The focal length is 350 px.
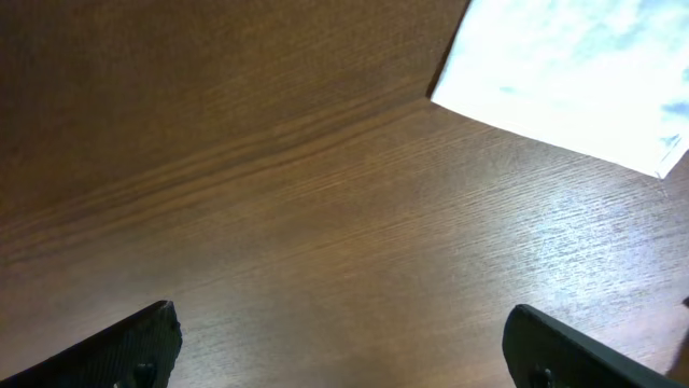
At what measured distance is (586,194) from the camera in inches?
10.04

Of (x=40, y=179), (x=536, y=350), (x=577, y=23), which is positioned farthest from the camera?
(x=40, y=179)

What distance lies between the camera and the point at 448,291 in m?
0.286

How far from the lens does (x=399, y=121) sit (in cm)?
24.8

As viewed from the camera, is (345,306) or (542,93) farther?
(345,306)

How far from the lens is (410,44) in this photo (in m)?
0.233

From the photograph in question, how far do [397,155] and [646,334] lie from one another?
0.844 ft

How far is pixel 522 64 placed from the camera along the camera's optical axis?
0.754 feet

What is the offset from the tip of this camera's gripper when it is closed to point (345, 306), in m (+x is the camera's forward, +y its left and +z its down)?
(0.202, -0.003, 0.062)

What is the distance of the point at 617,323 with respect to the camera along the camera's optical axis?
285mm

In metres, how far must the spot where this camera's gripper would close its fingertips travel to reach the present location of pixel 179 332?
0.045

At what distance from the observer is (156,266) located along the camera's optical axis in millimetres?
297

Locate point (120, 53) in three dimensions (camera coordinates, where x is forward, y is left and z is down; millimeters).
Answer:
(247, 158, -99)

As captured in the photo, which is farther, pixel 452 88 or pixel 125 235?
pixel 125 235

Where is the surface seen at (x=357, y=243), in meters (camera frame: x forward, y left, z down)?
(0.279, -0.013, 0.040)

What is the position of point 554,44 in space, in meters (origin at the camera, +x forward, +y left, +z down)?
(0.225, -0.139, -0.096)

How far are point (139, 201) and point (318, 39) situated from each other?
189 millimetres

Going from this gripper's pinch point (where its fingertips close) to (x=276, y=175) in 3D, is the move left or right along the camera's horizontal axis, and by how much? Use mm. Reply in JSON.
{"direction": "left", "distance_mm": 49}

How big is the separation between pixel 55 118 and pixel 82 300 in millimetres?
163

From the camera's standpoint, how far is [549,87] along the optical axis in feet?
0.764

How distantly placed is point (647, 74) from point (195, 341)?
1.334 feet

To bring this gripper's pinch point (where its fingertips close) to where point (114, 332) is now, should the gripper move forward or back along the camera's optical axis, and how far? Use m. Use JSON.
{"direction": "back", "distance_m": 0.023}

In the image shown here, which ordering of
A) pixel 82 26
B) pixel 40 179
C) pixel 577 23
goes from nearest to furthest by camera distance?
pixel 577 23, pixel 82 26, pixel 40 179

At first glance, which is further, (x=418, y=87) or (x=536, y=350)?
(x=418, y=87)

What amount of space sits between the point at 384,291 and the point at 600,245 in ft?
0.557

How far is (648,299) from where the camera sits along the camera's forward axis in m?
0.276

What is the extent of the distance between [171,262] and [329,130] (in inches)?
6.92
